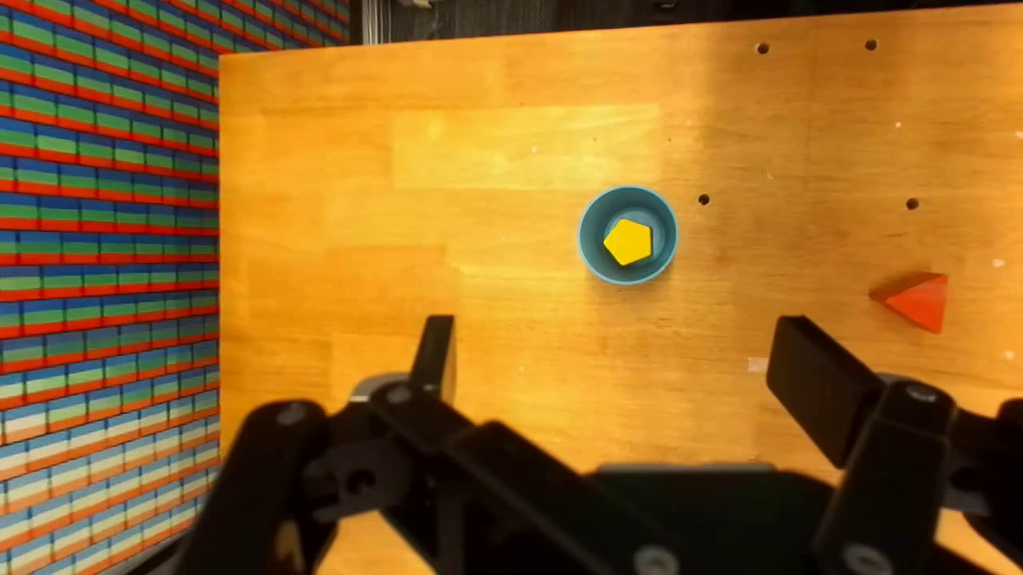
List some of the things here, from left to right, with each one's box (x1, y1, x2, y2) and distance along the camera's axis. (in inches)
blue bowl: [577, 186, 679, 285], 20.2 in
yellow pentagonal block: [603, 219, 652, 266], 19.3 in
red triangular block: [870, 273, 948, 334], 17.4 in

